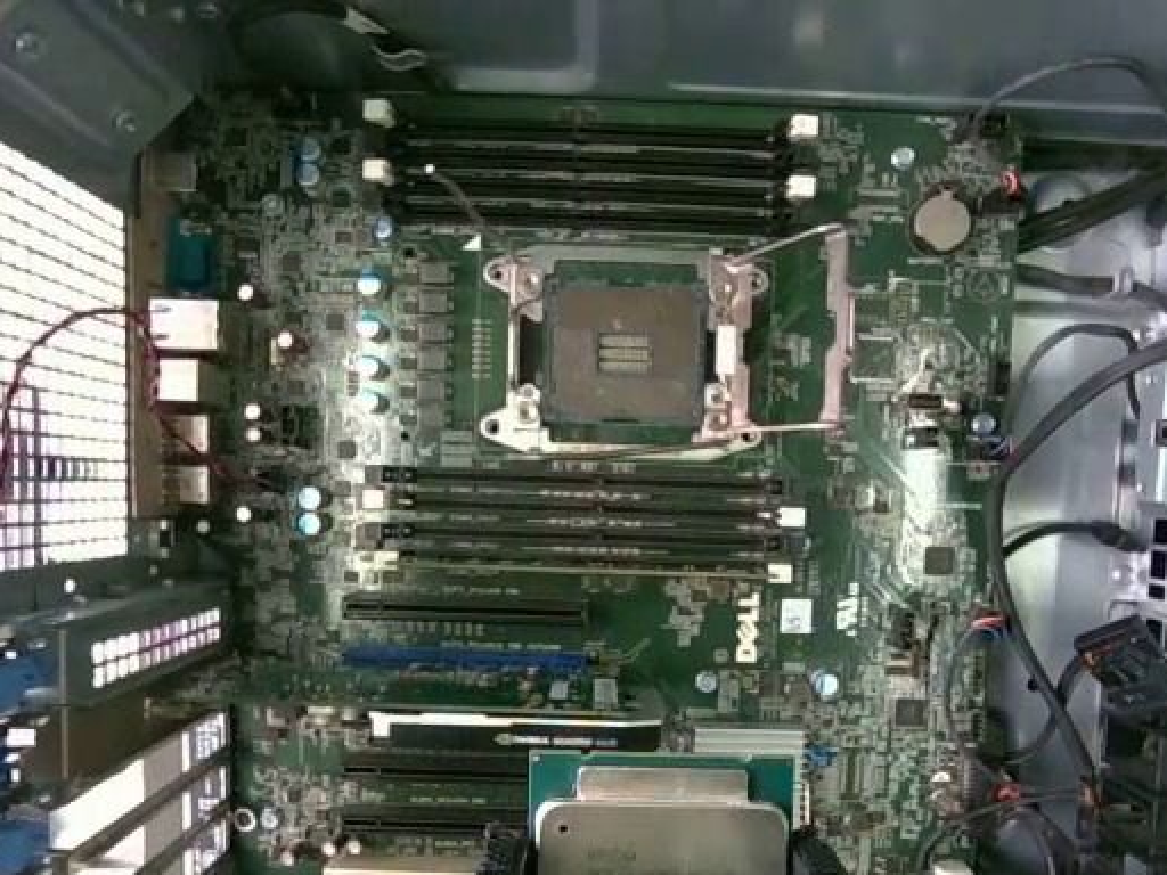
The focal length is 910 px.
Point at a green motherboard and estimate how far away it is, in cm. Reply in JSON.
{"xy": [609, 438], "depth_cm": 33.3}
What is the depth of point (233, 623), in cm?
33.8
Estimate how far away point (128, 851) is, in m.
0.270
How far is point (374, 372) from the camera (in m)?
0.325
